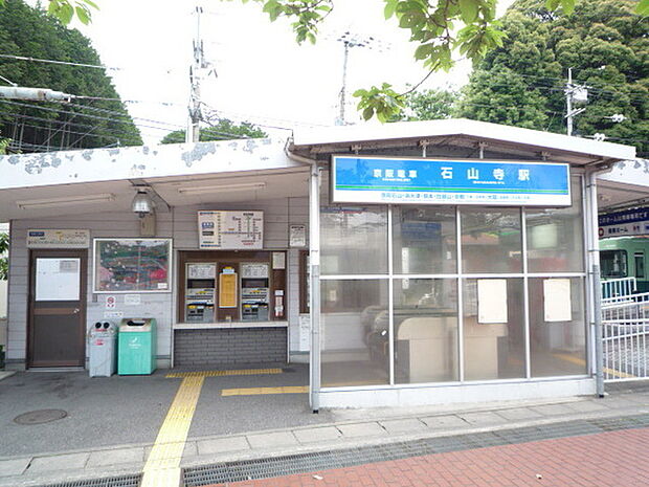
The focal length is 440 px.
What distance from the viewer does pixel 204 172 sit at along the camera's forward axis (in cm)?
579

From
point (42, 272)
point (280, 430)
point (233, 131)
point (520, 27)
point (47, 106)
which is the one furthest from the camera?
point (233, 131)

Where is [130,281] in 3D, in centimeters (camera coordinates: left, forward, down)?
(358, 814, 69)

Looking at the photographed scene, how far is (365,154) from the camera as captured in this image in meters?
5.95

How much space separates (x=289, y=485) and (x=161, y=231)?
5.67 metres

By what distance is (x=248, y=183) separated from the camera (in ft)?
22.9

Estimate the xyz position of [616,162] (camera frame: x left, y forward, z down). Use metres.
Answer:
(-4.14, 6.27, -1.14)

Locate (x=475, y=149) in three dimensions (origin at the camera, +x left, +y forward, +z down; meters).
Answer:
(-2.16, 6.30, -1.34)

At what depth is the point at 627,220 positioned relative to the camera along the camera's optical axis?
9422 millimetres

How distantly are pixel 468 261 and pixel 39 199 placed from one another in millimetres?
6427

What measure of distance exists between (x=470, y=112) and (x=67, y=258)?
60.6ft

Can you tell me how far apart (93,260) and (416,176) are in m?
5.95

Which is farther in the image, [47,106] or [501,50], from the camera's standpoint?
[47,106]

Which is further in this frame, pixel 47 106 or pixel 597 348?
pixel 47 106

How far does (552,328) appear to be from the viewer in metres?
6.38

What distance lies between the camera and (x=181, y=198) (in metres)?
7.62

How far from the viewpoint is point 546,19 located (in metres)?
23.5

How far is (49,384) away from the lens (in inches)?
276

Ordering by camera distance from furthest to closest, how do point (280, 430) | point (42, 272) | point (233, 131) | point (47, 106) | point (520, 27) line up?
point (233, 131) > point (47, 106) > point (520, 27) > point (42, 272) > point (280, 430)

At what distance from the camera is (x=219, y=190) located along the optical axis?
23.5 ft

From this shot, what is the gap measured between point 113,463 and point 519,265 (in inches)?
219

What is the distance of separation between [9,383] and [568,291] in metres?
8.76
